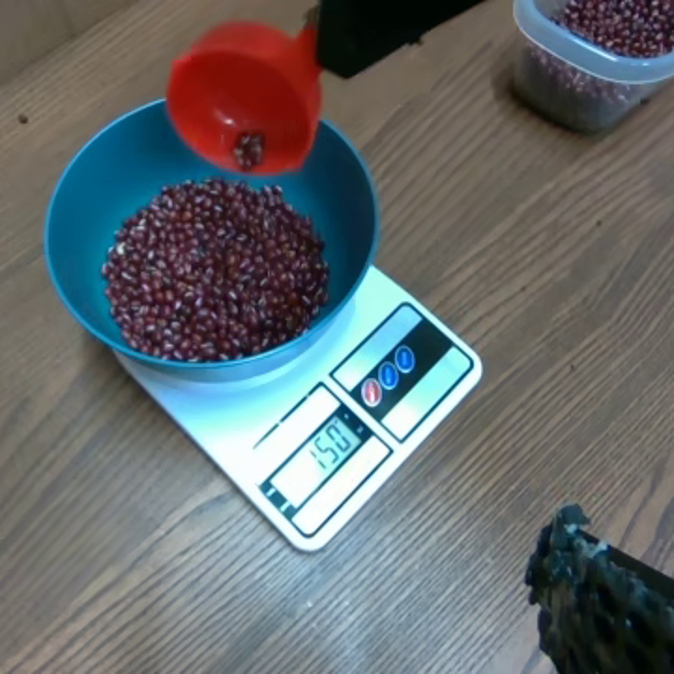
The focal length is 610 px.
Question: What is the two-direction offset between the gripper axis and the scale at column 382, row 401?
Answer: 73mm to the right; 110mm down.

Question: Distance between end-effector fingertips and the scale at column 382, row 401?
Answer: ~258mm.

